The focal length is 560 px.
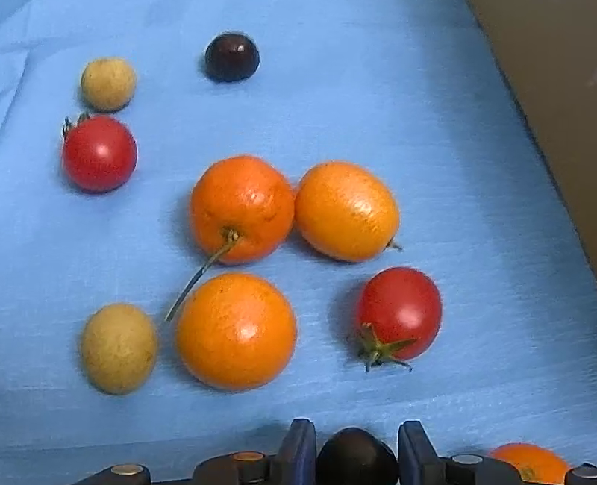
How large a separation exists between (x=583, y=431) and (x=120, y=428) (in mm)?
169

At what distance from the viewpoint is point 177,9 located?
29.9cm

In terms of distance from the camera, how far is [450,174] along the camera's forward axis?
0.25 m

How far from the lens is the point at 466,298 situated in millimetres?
213

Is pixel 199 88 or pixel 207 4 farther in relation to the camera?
pixel 207 4

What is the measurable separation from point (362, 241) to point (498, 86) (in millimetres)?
149

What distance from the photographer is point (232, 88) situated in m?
0.27

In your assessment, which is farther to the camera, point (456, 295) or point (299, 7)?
point (299, 7)

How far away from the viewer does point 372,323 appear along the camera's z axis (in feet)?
0.60

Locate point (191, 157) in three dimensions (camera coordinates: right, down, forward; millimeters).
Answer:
(-48, -38, 242)

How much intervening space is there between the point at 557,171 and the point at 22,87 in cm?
27.5

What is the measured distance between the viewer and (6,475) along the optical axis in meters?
0.16

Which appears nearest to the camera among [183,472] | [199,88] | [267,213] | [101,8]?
[183,472]

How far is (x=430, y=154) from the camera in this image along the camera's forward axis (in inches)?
10.02

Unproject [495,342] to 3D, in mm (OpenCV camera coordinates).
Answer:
(76, 38, 202)

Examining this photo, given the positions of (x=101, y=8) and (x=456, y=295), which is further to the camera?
(x=101, y=8)

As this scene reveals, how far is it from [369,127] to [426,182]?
40mm

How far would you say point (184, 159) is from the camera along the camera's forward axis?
0.792 ft

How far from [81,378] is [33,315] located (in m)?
0.03

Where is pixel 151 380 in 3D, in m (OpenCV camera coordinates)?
(-0.052, 0.047, 0.184)

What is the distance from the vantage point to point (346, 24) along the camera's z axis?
0.992 ft

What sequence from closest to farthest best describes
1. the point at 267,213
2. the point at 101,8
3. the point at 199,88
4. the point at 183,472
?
the point at 183,472
the point at 267,213
the point at 199,88
the point at 101,8

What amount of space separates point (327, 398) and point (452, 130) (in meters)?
0.15
